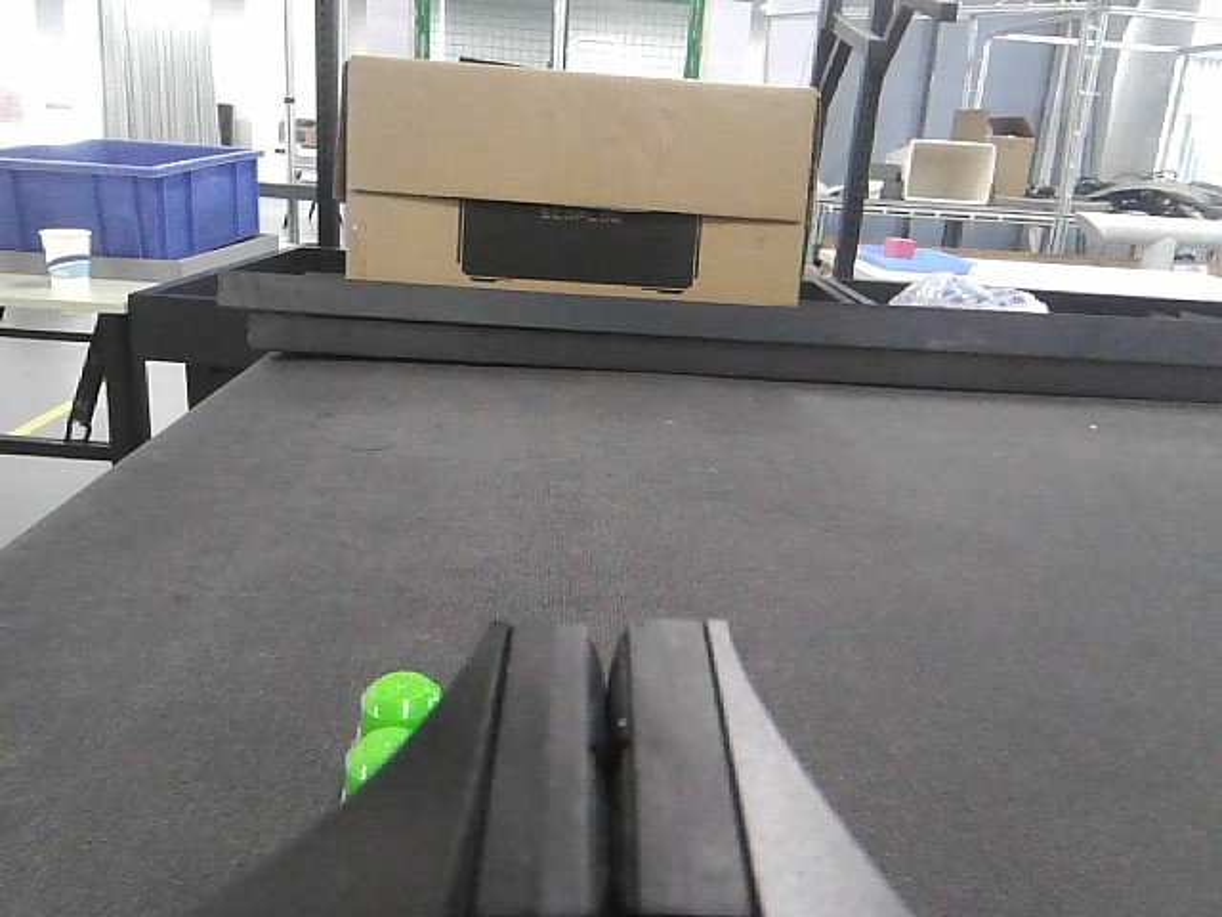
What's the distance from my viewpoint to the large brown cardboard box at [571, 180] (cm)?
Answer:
I'd say 91.2 cm.
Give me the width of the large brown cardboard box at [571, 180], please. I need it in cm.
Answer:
Something like 20.9 cm.
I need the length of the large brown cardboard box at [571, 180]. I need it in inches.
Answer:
Maybe 17.8 in.
